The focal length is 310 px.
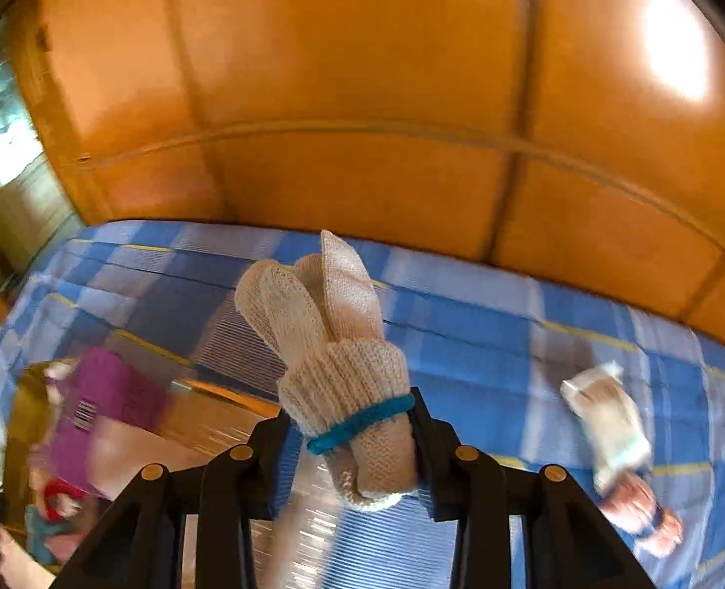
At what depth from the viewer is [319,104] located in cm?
28.1

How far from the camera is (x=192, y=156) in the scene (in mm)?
372

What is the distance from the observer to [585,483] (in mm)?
188

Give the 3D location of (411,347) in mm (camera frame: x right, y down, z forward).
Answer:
(48, 51, 292)

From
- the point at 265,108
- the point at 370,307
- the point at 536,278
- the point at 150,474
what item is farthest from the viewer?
the point at 536,278

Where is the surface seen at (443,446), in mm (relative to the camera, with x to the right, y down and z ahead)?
(24, 44, 80)

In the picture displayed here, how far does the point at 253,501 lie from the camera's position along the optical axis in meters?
0.060

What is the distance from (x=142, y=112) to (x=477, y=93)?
45.9 centimetres

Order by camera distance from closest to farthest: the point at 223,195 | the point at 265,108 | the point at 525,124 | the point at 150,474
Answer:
the point at 150,474, the point at 525,124, the point at 265,108, the point at 223,195

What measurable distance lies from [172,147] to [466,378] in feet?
1.652

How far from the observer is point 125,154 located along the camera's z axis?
387 mm

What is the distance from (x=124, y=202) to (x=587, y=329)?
33.24 inches

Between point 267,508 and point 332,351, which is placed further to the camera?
point 332,351

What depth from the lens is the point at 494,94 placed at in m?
0.223

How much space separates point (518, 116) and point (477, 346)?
0.774ft

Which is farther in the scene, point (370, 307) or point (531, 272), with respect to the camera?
point (531, 272)

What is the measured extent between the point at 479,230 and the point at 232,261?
320 millimetres

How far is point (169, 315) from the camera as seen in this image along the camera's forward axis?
13.12 inches

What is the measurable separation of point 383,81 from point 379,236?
20.6cm

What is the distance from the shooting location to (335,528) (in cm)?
18.5

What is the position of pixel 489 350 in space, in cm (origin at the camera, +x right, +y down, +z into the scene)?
(12.9, 5.5, 28.7)

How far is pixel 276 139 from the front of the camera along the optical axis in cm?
32.7
